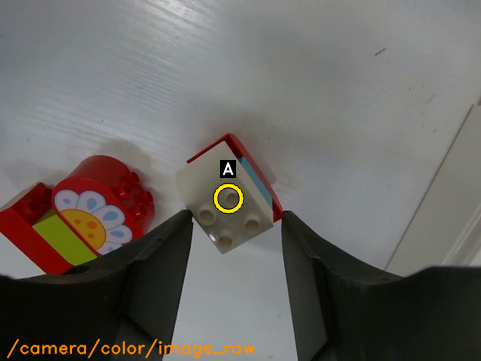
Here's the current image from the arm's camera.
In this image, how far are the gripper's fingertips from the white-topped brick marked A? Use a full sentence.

The white-topped brick marked A sits 1.3 centimeters from the gripper's fingertips.

